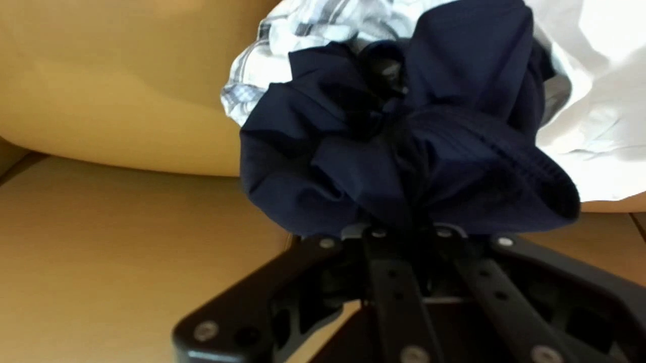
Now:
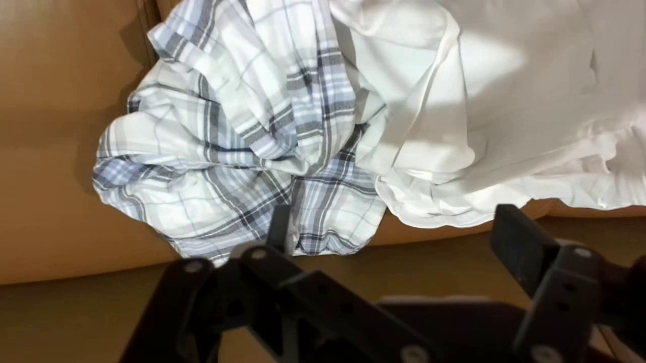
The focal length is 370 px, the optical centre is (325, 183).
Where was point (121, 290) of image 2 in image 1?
[227, 195]
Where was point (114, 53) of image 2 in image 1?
out of view
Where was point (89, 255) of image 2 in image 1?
[207, 160]
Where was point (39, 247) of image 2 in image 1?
[171, 146]
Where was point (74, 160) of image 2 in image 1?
[208, 75]
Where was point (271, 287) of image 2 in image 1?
on the gripper
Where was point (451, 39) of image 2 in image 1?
out of view
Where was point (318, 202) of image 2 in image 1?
hidden
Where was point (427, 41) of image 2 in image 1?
out of view
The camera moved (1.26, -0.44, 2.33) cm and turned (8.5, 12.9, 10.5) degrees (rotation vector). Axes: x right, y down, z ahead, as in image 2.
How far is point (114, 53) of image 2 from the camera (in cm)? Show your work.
Same point in image 1: out of view, so can't triangulate
Depth by eye ≈ 36.7 cm
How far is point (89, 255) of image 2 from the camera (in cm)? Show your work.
Same point in image 1: (207, 160)
Lens distortion: small
Corrected for the turn = (207, 160) rotated by (-8.5, -12.9, -10.5) degrees = (108, 248)
Disparity in x = 108 - 89 = 19 px
Pixels from centre = 108 - 325 = -217 px
Depth = (focal length × move right - pixels from centre × move ahead) / disparity = (370 × 1.26 - (-217) × 2.33) / 19 = (466.2 - (-505.61)) / 19 = 971.81 / 19 = 51.1 cm
